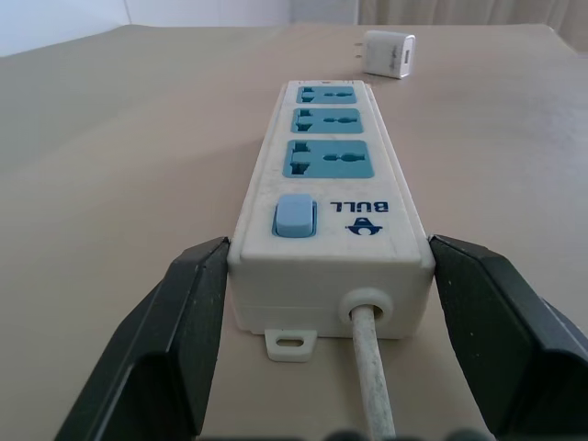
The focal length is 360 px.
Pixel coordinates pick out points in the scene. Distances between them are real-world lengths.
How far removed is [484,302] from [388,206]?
0.155 feet

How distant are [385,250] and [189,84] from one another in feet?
1.082

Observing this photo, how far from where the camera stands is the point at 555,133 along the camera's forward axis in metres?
0.238

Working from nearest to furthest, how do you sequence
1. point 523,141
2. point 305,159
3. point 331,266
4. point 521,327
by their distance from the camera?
point 521,327
point 331,266
point 305,159
point 523,141

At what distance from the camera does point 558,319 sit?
62mm

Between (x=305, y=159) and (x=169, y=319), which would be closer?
(x=169, y=319)

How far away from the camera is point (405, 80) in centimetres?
34.5

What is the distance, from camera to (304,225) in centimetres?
10.1

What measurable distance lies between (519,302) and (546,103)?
0.291 meters

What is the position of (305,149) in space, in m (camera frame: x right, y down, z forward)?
(0.005, -0.031, 0.154)

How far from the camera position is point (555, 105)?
0.914 ft

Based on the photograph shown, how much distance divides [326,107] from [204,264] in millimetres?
129

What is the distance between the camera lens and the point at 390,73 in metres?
0.350

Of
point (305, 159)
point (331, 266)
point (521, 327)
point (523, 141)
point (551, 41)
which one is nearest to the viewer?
point (521, 327)

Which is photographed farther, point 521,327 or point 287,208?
point 287,208

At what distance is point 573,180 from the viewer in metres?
0.189

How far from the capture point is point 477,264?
0.076 m

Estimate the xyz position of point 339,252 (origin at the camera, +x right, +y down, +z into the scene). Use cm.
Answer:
(1.2, 0.8, 9.6)

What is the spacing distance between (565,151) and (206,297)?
0.237 meters

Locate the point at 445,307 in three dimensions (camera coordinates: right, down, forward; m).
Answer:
(0.039, 0.023, 0.094)

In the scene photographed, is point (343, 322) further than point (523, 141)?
No

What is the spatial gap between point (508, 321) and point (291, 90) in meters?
0.178

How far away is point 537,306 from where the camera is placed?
64 millimetres
